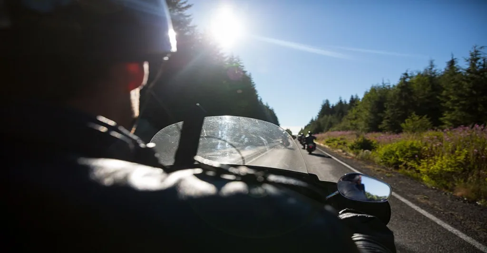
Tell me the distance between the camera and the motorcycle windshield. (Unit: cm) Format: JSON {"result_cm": 92.2}
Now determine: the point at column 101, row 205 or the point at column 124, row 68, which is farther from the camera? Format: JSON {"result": "point at column 124, row 68"}
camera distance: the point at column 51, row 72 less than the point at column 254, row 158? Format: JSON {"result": true}
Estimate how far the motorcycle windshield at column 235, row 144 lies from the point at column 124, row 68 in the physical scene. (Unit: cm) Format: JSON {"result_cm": 42.7}
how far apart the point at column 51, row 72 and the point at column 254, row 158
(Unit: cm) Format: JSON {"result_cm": 59.1}
